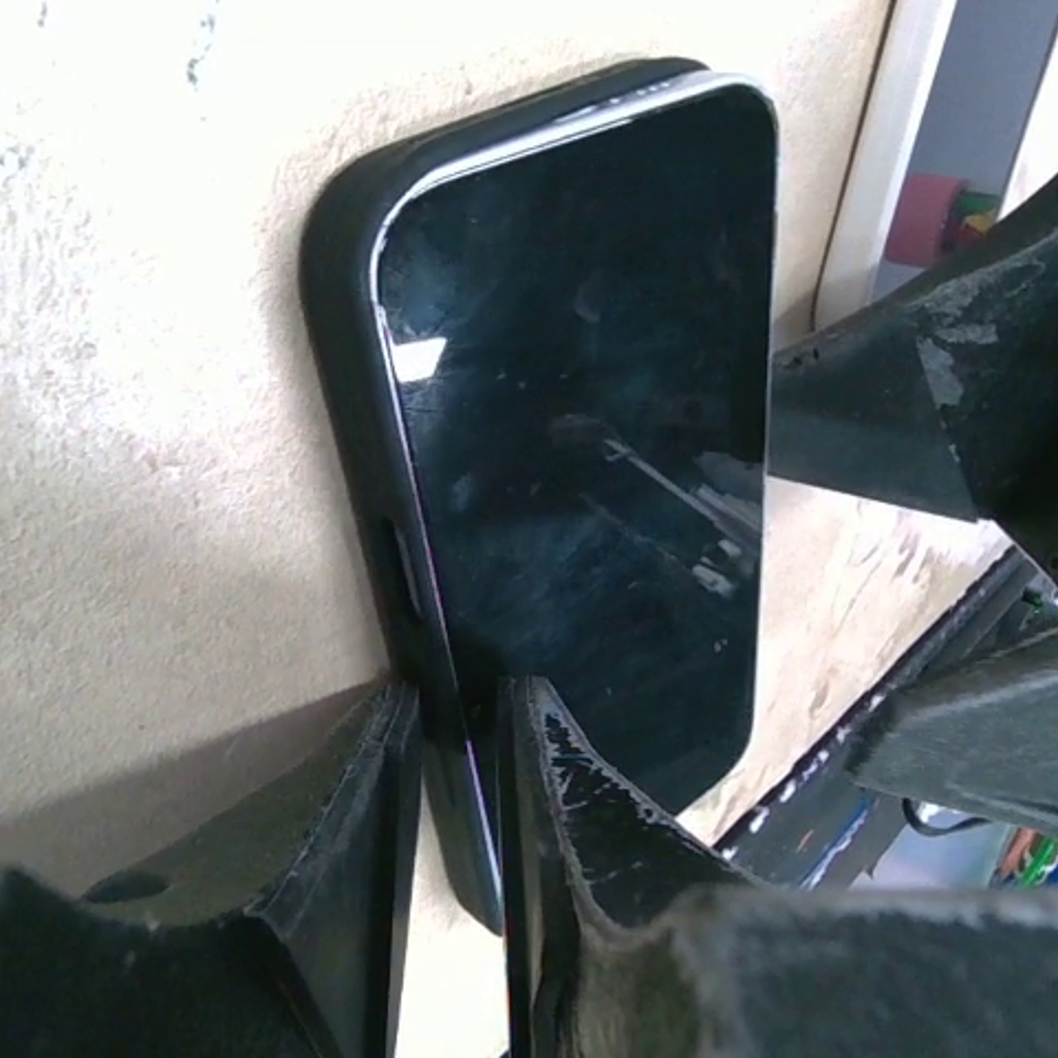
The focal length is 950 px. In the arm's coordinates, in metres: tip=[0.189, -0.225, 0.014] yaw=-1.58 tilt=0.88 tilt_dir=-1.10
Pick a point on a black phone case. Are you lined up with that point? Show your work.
Black phone case: at (351, 208)
Going straight down, the gripper lands at: (462, 698)
Error right in the image ≈ -0.014 m
Error up in the image ≈ 0.074 m
Image right, in the arm's axes = (cos(yaw), sin(yaw)) = (cos(-1.58), sin(-1.58)) = (-0.009, -1.000)
Image up, in the arm's axes = (-sin(yaw), cos(yaw)) = (1.000, -0.009)
Move = error right * image right + error up * image up = -0.014 * (-0.009, -1.000) + 0.074 * (1.000, -0.009) = (0.074, 0.013) m
Goal = tip + move = (0.189, -0.225) + (0.074, 0.013) = (0.263, -0.212) m
Length of the move = sqrt(0.074^2 + 0.013^2) = 0.075 m
Lined up (within 0.02 m)? 0.075 >= 0.02, so no
